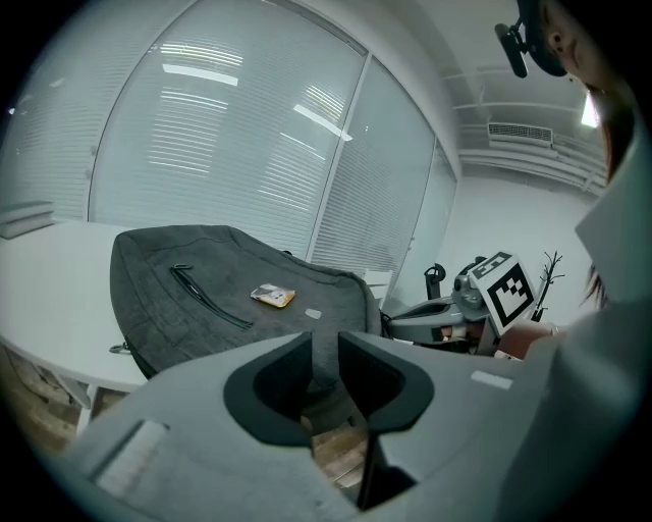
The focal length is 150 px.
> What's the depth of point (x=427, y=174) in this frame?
124.6 cm
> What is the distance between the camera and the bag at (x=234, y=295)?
21.8 cm
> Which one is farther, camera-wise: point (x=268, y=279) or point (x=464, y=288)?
point (x=268, y=279)
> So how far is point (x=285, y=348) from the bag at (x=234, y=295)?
18.5 cm
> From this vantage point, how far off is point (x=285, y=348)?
7.7 cm
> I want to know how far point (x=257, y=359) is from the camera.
6.3 cm
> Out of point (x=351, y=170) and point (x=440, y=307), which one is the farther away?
point (x=351, y=170)
